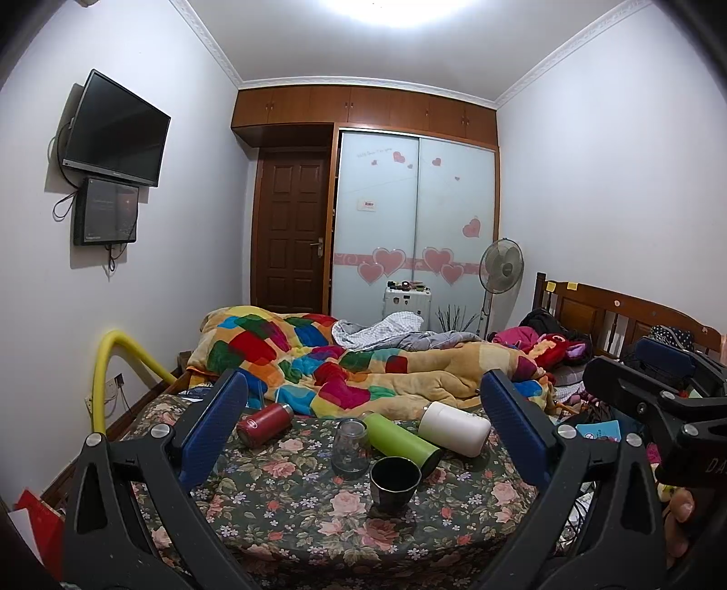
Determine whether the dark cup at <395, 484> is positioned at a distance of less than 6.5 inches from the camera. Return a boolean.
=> false
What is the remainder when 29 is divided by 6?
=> The remainder is 5
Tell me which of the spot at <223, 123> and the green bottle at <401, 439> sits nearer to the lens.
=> The green bottle at <401, 439> is in front.
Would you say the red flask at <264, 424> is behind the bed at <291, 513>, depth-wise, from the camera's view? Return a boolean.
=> true
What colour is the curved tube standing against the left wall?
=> The curved tube is yellow.
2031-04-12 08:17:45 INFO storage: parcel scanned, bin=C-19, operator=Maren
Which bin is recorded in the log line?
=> Bin C-19
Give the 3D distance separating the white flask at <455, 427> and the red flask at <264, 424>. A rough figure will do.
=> Estimated: 14 inches.
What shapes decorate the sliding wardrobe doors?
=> The sliding doors are decorated with hearts.
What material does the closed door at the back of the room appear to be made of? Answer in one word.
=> Wood
